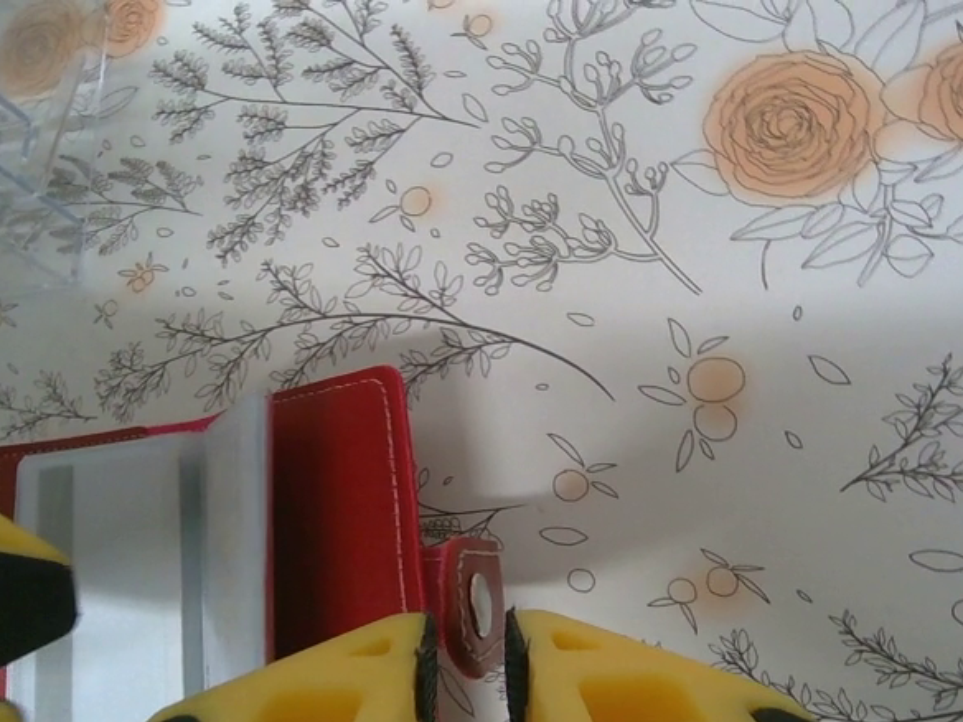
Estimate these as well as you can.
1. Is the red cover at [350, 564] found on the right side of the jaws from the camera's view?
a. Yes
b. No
b. No
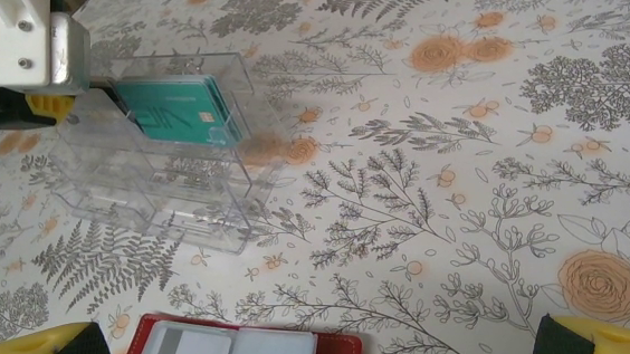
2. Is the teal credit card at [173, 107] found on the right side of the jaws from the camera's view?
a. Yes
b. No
b. No
